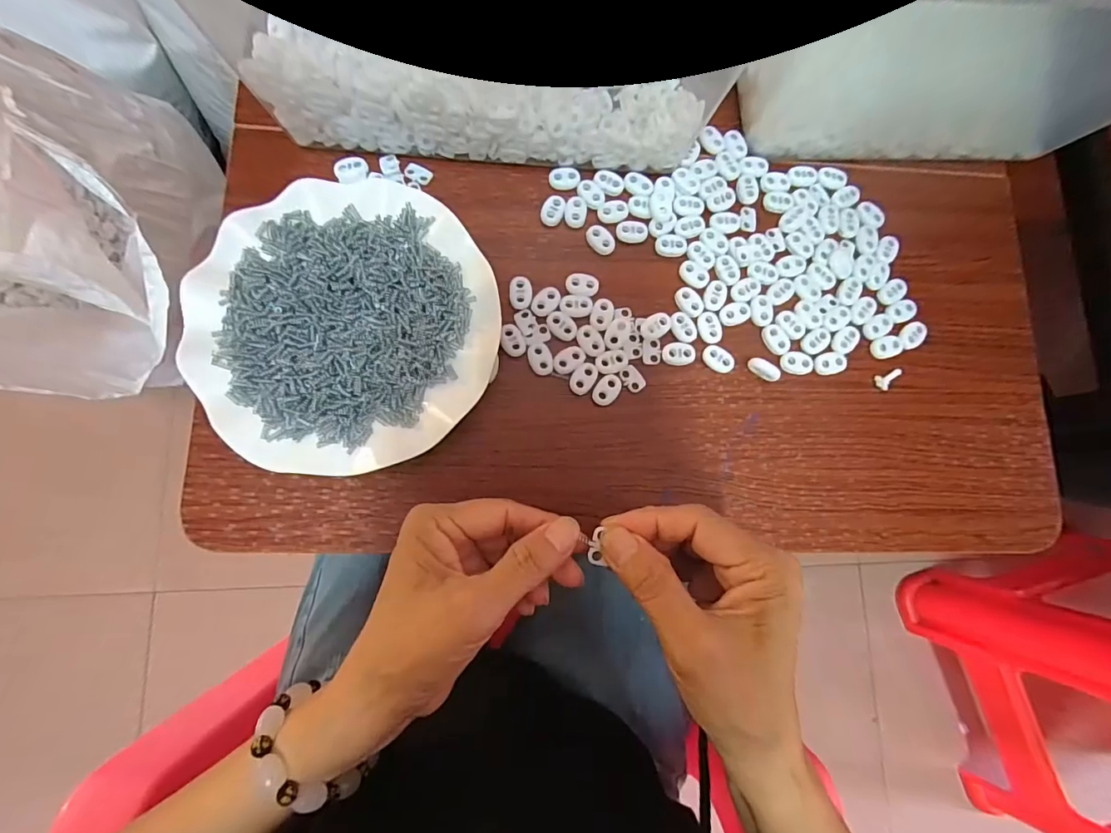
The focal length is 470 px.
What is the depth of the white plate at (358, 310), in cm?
29.3
